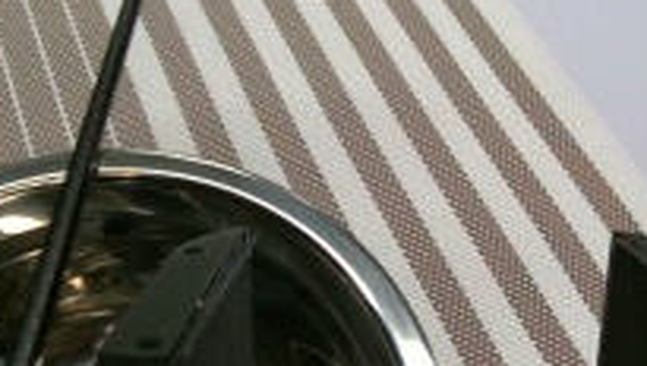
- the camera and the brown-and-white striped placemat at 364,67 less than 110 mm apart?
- No.
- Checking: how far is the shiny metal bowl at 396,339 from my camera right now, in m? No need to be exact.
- Roughly 0.14 m.
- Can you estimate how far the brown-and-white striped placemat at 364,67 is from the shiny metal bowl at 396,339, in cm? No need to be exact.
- Roughly 14 cm.
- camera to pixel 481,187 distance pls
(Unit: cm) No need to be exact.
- Roughly 23 cm.
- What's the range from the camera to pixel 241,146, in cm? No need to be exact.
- Roughly 23 cm.
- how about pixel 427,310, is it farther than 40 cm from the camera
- No.
